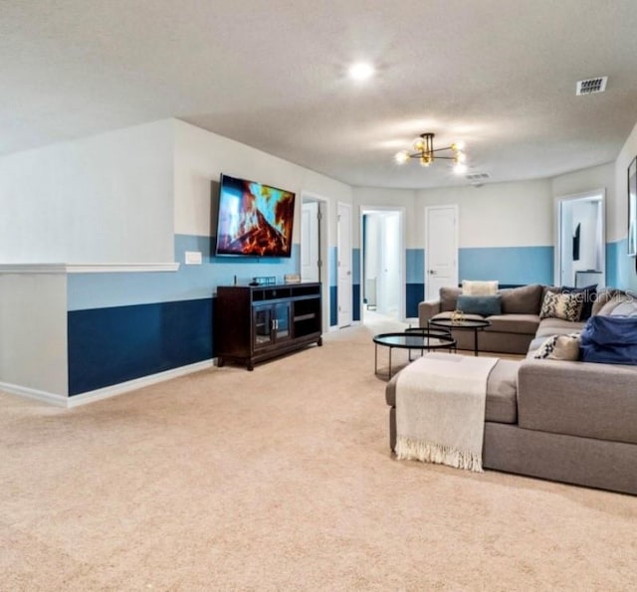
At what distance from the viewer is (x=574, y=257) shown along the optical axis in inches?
325

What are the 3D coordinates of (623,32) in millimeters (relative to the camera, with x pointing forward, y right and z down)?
(2814, 1887, -1631)

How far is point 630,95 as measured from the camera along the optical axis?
3.86 metres

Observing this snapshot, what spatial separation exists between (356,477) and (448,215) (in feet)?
22.9

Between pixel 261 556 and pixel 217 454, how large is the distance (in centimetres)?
102

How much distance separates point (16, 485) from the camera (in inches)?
89.8

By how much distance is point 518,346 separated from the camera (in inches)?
215

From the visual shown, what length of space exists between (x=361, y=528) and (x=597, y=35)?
10.4 ft

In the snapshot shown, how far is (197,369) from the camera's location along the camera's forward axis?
475cm

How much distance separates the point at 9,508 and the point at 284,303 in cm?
352

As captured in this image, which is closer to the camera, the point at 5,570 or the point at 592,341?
the point at 5,570

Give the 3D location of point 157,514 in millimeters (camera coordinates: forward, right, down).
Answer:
(1985, -701, 955)

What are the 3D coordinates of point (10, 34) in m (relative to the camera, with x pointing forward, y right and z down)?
(2.84, -1.93, -1.64)

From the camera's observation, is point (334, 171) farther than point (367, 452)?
Yes

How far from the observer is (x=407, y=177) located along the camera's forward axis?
7.46m

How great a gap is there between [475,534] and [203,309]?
363cm

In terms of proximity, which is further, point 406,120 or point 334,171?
point 334,171

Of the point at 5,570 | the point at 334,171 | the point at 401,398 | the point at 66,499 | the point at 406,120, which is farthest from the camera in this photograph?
the point at 334,171

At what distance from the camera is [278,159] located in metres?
6.02

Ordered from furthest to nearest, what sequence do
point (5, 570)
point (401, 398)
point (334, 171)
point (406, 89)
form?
1. point (334, 171)
2. point (406, 89)
3. point (401, 398)
4. point (5, 570)

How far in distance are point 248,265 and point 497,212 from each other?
16.2 feet

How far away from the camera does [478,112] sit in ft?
14.1

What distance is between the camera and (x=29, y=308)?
3.78 m
